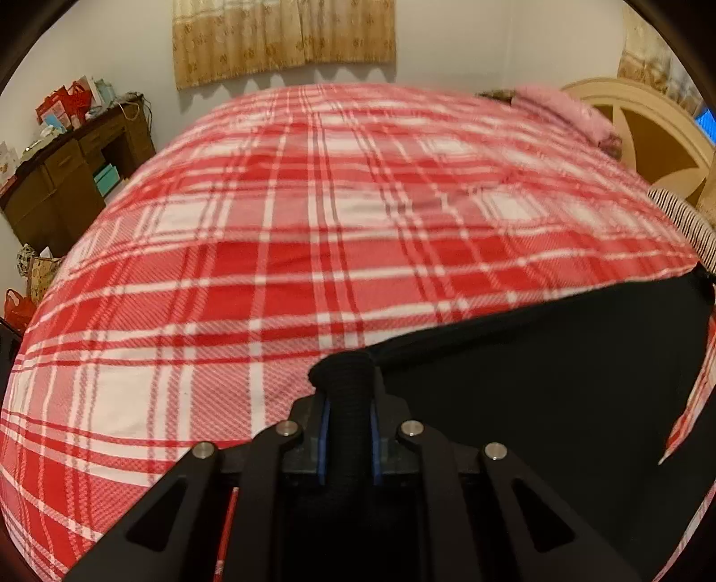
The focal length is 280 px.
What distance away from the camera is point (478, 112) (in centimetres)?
59.7

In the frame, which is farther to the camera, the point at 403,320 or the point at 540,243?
the point at 540,243

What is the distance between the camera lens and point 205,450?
0.064 meters

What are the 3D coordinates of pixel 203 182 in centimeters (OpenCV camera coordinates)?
(-14.7, -12.5, 22.8)

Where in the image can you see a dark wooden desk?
(63, 179)

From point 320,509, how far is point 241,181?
0.266m

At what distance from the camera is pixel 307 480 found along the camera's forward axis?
64 millimetres

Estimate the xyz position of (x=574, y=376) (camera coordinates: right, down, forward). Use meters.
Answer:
(0.137, 0.043, 0.120)

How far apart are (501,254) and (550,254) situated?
5.9cm

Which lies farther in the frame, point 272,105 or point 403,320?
point 272,105

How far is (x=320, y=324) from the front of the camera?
146mm

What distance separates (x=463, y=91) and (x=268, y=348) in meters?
2.275

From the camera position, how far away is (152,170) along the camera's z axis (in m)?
0.275

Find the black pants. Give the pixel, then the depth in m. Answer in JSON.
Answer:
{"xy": [560, 381], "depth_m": 0.120}

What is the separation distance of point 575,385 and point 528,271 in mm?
97

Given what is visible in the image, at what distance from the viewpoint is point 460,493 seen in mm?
50

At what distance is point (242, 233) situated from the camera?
18.7cm

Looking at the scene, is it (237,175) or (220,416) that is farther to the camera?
(237,175)

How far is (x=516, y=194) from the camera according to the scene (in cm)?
25.7
